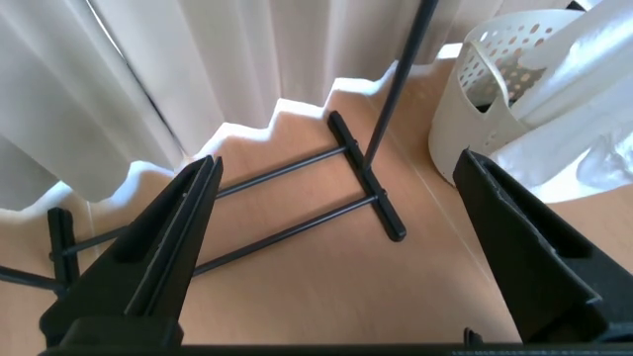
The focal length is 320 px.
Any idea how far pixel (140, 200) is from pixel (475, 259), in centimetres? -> 86.8 centimetres.
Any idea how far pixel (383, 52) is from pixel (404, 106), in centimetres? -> 18.6 centimetres.
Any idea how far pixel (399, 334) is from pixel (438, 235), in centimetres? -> 26.3 centimetres.
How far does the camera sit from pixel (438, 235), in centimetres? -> 82.4 centimetres.
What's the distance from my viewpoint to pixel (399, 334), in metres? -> 0.713 metres.
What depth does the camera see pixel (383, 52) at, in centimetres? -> 92.2 centimetres.
